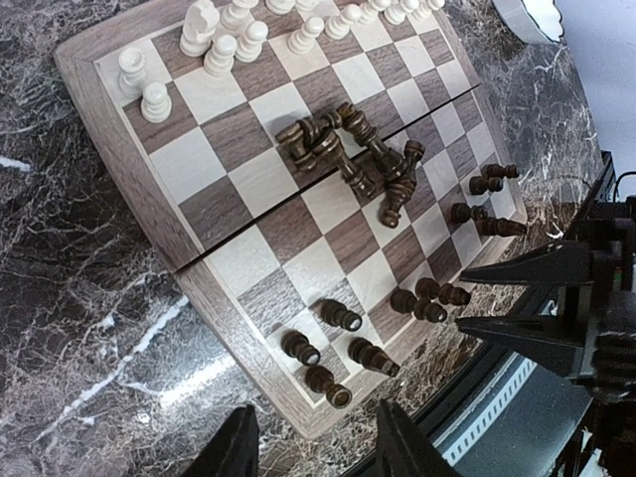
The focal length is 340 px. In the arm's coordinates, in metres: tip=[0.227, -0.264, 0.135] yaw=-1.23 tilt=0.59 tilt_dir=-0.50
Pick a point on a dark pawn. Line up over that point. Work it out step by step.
Dark pawn: at (368, 355)
Spot straight below the gripper: (237, 333)
Gap right in the image: about 0.073 m
Gap up in the image: about -0.019 m
Image right, in the arm's axes = (cos(yaw), sin(yaw)) = (cos(-1.23), sin(-1.23)) = (0.334, -0.942)
Image up, in the arm's axes = (-sin(yaw), cos(yaw)) = (0.942, 0.334)
Move = gap right * image right + gap up * image up = 0.073 * (0.334, -0.942) + (-0.019) * (0.942, 0.334) = (0.006, -0.075) m
Target = tip + move = (0.227, -0.264) + (0.006, -0.075) = (0.233, -0.339) m
Distance to move = sqrt(0.006^2 + (-0.075)^2) = 0.075 m
Lined up already (within 0.02 m)? 0.075 >= 0.02, so no
